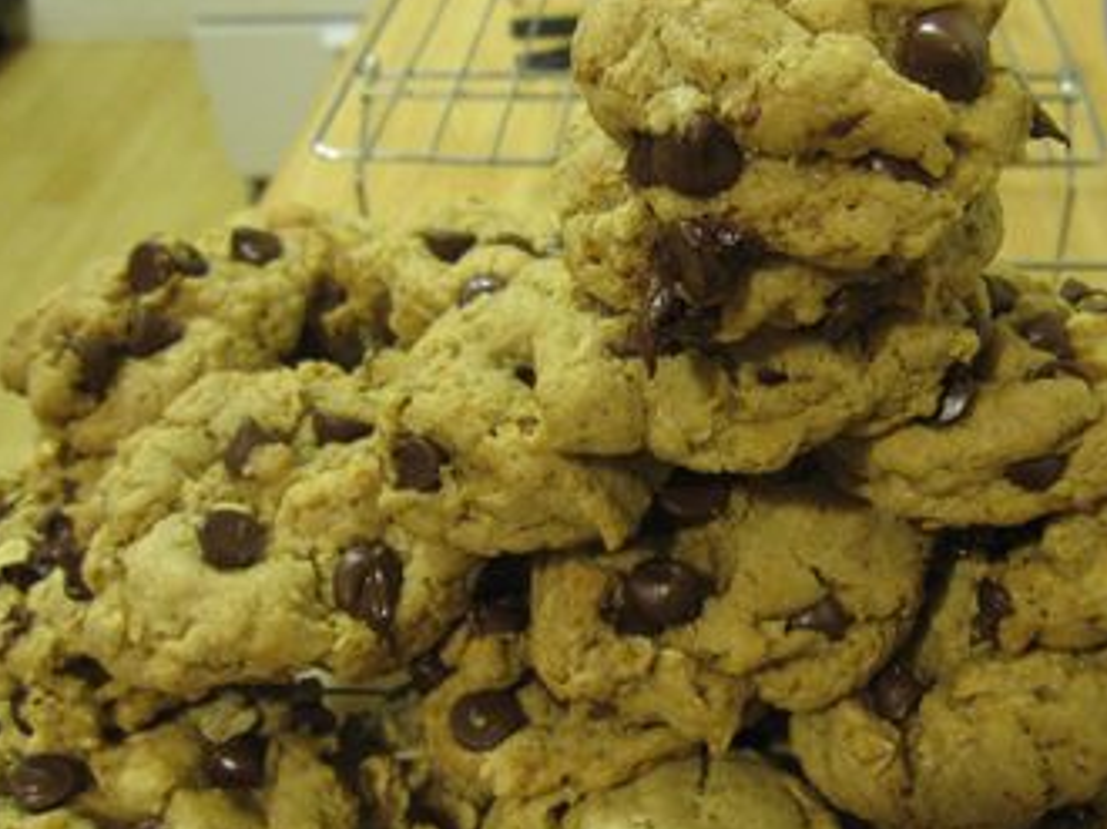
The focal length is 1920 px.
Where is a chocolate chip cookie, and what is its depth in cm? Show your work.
Position in the image: (729, 605)
Edges: (535, 649), (920, 565)
Apparent span = sqrt((920 - 535)**2 + (649 - 565)**2) = 394 px
True span ~ 6.9 cm
Depth = focal length * true span / apparent span = 1920 * 6.9 / 394 = 33.6 cm
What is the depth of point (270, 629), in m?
0.333
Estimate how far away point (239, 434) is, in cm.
35.3
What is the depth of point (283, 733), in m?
0.354
